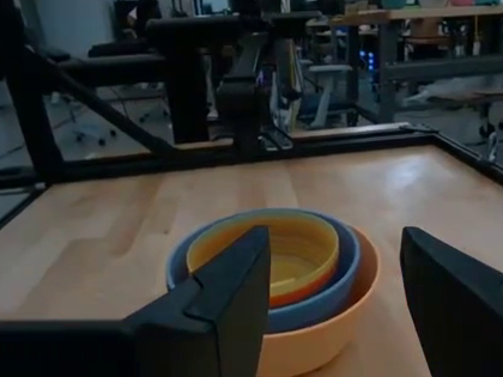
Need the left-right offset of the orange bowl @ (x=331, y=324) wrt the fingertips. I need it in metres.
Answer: 0.013 m to the right
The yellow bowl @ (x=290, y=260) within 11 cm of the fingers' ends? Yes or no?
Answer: No
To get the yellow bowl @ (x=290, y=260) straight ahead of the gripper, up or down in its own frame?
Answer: Down
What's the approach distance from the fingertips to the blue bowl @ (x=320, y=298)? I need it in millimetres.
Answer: 107 mm
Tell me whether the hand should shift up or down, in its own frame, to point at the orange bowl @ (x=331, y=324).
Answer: Down
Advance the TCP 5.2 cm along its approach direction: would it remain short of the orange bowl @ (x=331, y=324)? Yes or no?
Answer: Yes
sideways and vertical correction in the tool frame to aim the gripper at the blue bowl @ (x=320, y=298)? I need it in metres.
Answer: 0.007 m to the right; 0.104 m down
